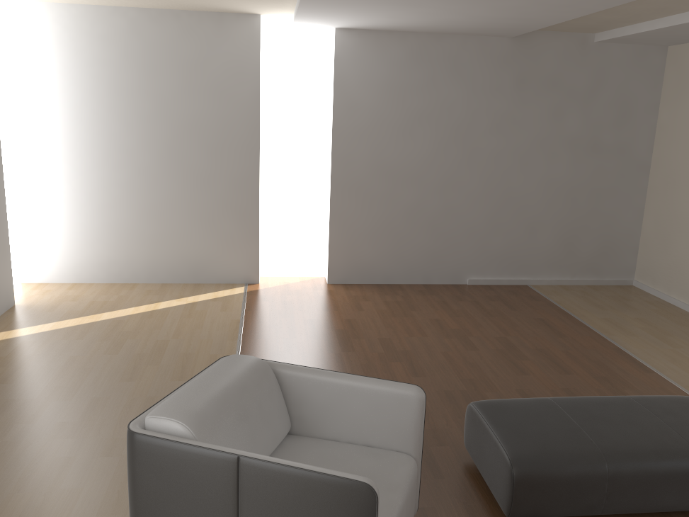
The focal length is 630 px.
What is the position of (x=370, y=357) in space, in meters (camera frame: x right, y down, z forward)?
(0.19, 0.72, 4.58)

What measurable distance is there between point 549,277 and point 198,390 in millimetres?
5252

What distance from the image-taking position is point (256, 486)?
199 cm

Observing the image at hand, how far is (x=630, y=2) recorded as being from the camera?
15.0 ft

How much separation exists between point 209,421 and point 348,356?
2447mm

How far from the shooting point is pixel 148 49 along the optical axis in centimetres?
580

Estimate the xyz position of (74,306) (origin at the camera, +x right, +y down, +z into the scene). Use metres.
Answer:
(-2.36, 0.42, 5.50)

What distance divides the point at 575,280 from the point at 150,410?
558 cm

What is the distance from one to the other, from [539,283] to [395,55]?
284 centimetres

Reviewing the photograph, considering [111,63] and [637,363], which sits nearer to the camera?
[637,363]

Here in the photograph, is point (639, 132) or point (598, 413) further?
point (639, 132)

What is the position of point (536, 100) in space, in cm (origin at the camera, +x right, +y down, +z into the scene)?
(194, -160, 633)

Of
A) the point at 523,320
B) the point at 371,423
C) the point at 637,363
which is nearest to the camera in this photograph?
the point at 371,423

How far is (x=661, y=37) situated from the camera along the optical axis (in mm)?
5731

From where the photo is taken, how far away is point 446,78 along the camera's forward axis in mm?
6177

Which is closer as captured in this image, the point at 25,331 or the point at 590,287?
the point at 25,331

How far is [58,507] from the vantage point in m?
2.76

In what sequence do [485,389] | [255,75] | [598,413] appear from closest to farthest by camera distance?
1. [598,413]
2. [485,389]
3. [255,75]

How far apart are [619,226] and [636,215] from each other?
215 millimetres

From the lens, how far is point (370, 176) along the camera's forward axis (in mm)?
6308

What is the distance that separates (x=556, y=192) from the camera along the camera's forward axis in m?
6.58

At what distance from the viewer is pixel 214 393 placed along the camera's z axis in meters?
2.33

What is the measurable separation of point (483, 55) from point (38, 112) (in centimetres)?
426
